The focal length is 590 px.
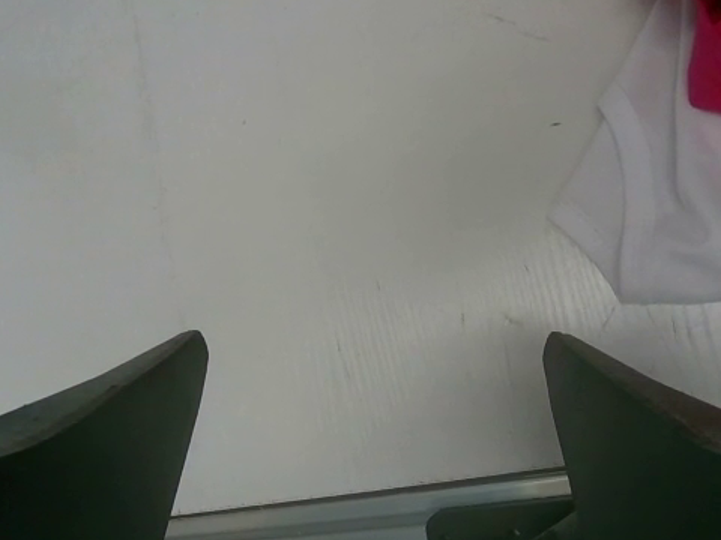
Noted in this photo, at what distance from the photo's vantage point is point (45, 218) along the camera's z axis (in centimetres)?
51.7

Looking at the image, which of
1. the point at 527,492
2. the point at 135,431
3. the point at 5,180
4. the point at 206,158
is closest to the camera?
the point at 135,431

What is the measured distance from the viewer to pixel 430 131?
378 mm

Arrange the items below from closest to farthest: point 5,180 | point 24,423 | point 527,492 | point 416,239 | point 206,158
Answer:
point 24,423 → point 527,492 → point 416,239 → point 206,158 → point 5,180

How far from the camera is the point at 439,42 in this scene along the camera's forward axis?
0.384 m

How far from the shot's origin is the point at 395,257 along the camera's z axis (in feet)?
1.242

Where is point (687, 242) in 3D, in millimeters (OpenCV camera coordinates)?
(158, -14, 280)

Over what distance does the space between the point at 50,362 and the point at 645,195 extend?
45.9 centimetres

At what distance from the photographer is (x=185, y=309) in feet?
1.449

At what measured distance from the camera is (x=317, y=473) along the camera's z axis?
1.254 feet

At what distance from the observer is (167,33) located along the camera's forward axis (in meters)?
0.485

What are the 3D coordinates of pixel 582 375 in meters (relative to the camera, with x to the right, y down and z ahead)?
(0.046, 0.022, 0.122)

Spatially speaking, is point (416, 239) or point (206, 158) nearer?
point (416, 239)

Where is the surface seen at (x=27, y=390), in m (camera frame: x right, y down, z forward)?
(-0.277, 0.101, 0.497)

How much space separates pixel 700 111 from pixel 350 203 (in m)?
0.208

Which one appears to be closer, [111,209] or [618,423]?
[618,423]

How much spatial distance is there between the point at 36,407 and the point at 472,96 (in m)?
0.326

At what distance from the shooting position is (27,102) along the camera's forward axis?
545 mm

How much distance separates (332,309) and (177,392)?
0.850ft

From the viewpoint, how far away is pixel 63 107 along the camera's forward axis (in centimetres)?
52.4

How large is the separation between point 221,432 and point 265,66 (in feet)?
0.874

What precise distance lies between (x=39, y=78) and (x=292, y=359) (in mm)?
367

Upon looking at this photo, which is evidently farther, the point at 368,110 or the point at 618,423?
the point at 368,110
